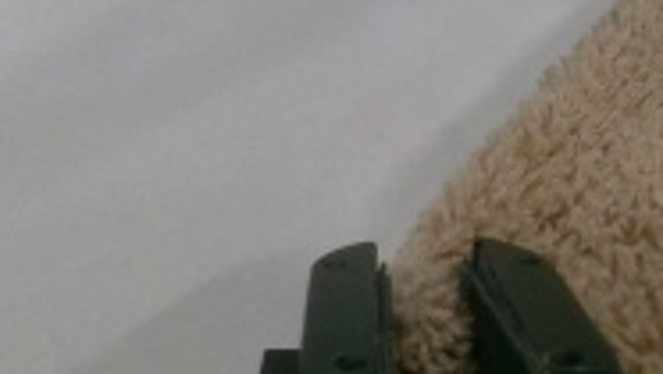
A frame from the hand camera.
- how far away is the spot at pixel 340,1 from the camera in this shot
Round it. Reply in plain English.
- Maybe 0.15 meters.
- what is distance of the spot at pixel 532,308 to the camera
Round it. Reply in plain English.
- That's 0.08 meters.
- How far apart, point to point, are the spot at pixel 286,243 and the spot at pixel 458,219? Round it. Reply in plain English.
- About 0.03 meters apart.
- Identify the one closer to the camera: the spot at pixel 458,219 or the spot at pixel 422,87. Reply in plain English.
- The spot at pixel 458,219 is the nearer one.
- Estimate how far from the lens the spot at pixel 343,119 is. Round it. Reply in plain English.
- The depth is 0.14 meters.
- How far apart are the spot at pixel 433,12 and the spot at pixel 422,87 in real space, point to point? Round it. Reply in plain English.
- Approximately 0.02 meters.
